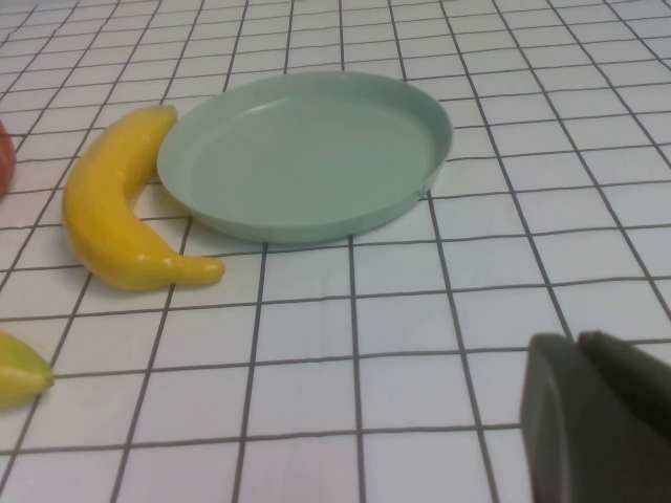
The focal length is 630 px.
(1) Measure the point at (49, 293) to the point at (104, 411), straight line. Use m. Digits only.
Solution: 0.099
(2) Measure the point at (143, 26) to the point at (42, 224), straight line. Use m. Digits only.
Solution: 0.365
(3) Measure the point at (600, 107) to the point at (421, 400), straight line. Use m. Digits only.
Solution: 0.295
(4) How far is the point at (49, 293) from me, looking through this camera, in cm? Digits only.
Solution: 35.4
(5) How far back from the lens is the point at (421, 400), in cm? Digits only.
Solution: 27.4
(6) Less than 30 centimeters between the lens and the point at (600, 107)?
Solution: No.
